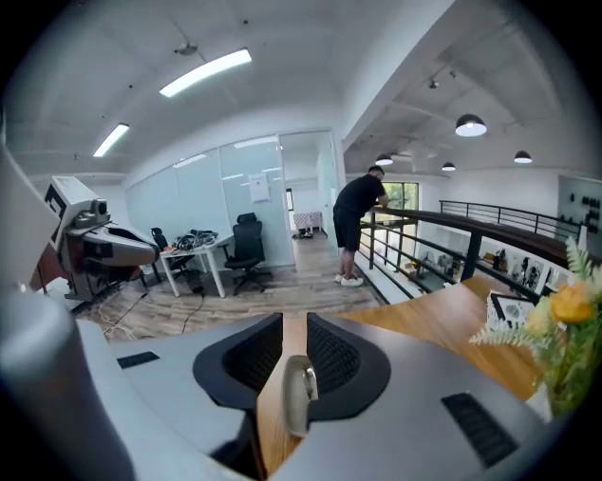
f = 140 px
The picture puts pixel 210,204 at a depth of 2.35 metres.
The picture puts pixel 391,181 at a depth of 5.13 metres.
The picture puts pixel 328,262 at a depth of 2.62 metres.
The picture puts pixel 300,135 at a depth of 2.21 metres.
